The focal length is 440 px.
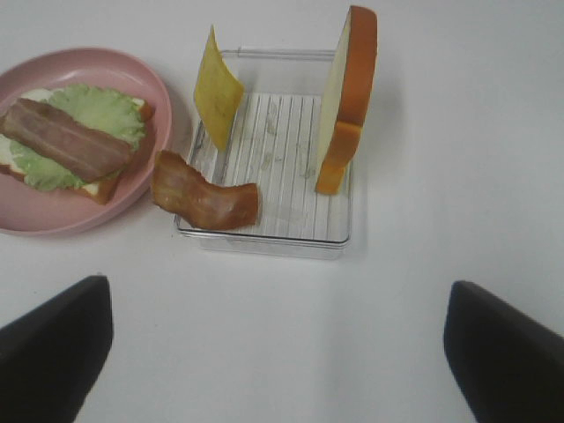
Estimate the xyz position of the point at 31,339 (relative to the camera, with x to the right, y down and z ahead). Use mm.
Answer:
(-47, 27, 83)

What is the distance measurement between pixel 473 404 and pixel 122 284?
1.007ft

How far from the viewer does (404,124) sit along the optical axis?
419 millimetres

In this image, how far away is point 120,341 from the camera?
338 millimetres

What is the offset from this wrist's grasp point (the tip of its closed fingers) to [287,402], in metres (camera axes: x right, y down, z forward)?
(0.003, 0.115, 0.193)

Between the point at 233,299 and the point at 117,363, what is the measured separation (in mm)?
96

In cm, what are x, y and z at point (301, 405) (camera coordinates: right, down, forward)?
(1.3, 14.8, 31.2)

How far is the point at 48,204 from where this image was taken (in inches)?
15.34

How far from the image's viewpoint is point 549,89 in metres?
0.43

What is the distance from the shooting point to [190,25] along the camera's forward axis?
0.50 metres

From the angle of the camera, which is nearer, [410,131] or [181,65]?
[410,131]

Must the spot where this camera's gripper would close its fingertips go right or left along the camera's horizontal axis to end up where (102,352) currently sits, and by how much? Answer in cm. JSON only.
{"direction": "left", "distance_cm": 4.6}

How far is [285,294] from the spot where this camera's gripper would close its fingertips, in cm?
23.3

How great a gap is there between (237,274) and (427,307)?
150 mm

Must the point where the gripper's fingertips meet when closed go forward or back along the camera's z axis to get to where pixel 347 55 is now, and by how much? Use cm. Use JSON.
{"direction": "forward", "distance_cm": 16.6}

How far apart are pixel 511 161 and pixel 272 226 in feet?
0.72

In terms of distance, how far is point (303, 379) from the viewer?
32.0 centimetres

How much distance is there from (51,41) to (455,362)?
0.53 m

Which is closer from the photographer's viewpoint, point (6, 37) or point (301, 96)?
point (301, 96)

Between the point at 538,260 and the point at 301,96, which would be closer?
the point at 538,260

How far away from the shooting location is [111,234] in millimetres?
380

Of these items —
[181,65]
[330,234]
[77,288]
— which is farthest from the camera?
[181,65]

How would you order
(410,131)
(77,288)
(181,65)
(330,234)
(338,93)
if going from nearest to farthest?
(77,288) → (338,93) → (330,234) → (410,131) → (181,65)

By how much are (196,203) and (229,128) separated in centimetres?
10.6

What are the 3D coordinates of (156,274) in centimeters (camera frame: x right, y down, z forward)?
(-10.3, 6.4, 36.1)

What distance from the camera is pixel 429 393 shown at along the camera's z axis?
12.28 inches

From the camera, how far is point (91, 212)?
0.39 m
